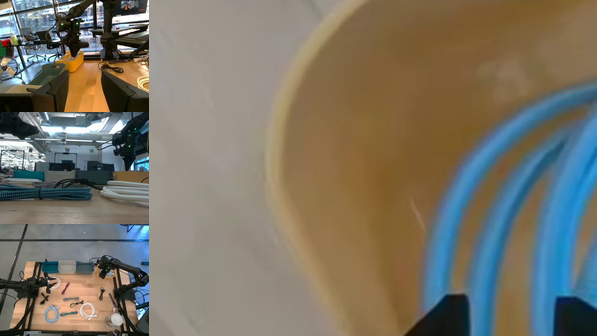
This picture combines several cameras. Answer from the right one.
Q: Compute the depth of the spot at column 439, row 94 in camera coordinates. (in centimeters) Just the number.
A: 18.3
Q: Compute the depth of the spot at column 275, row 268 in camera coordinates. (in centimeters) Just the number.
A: 19.4
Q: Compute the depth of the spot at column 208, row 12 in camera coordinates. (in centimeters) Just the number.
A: 18.7
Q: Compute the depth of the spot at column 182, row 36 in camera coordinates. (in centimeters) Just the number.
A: 18.9
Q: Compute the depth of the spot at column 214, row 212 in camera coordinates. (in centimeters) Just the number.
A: 19.3
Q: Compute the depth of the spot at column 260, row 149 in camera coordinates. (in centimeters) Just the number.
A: 19.0
